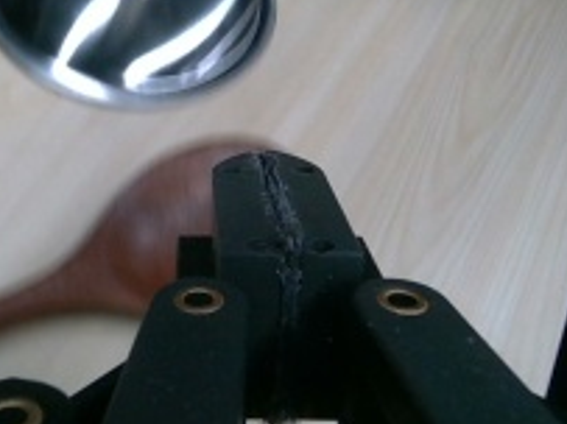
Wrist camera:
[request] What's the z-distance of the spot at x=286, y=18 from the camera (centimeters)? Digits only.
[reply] 31
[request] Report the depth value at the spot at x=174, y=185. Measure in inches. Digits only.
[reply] 9
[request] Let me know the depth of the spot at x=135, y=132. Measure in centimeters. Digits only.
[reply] 26
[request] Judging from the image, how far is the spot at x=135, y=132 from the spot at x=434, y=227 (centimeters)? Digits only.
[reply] 14
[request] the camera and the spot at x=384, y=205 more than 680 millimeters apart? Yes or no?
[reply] No.
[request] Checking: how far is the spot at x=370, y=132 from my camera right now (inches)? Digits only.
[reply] 12
